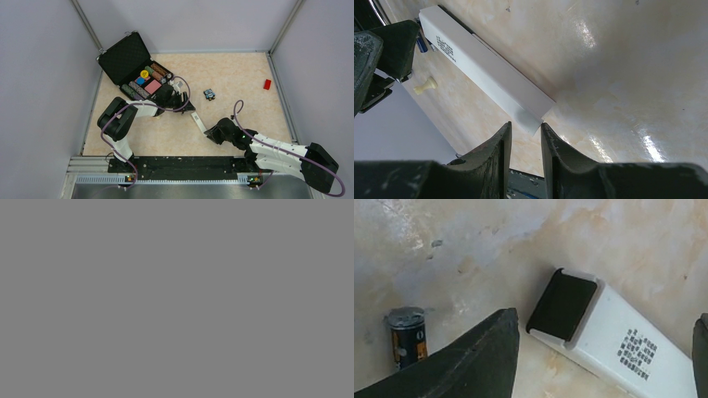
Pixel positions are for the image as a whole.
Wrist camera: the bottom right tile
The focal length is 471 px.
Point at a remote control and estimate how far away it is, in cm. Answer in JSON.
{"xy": [617, 343], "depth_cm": 18.4}
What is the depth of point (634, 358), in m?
0.194
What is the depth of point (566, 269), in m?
0.193
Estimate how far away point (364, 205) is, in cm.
13.2
